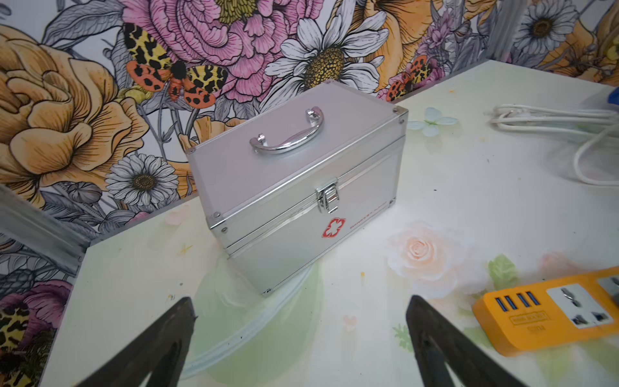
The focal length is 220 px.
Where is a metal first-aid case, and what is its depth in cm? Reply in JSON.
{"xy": [295, 176], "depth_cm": 21.6}
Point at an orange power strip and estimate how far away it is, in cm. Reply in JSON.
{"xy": [555, 307], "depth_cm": 21.5}
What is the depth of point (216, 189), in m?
0.23
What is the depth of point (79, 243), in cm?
45.1
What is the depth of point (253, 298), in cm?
30.7
